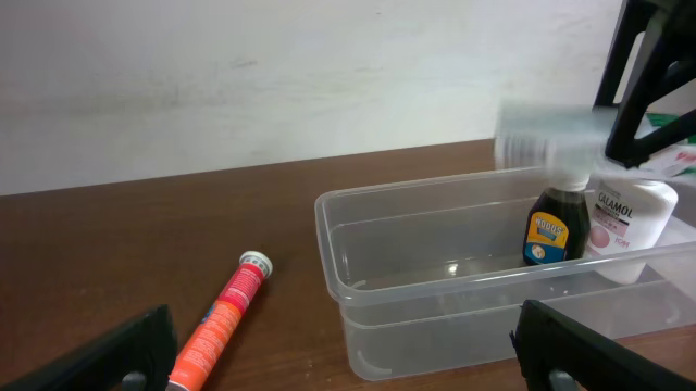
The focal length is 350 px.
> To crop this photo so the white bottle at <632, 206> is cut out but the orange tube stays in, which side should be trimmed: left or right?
right
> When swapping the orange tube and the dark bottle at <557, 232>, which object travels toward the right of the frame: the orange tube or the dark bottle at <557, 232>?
the orange tube
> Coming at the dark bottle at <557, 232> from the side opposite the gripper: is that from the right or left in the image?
right
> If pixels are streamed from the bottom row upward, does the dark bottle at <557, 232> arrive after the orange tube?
yes
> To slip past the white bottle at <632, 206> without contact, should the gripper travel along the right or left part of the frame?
left
